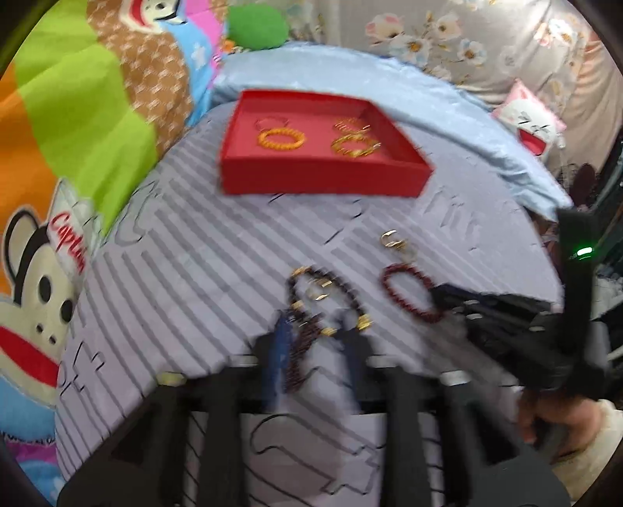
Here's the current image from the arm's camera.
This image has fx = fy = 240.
> Would you say point (414, 322) is behind point (221, 141), depth-wise, from the camera's view?
No
> Does point (285, 164) sit beyond the 10 cm mark from the camera?
Yes
> Please tell me the depth of point (289, 86) as seen from the camera. No need to be exact.
Roughly 41 cm from the viewpoint.
> How far into the scene is point (267, 168), counting from the camera? No need to be exact.
Looks like 22 cm.
> Check: point (185, 86) nearer than 10 cm to camera?
No
> I'm wondering how far point (267, 168) is from point (414, 322). No need to be exact.
They're about 20 cm apart.
> Determine whether point (439, 185) is located at a distance greater than 20 cm from the camera.
Yes
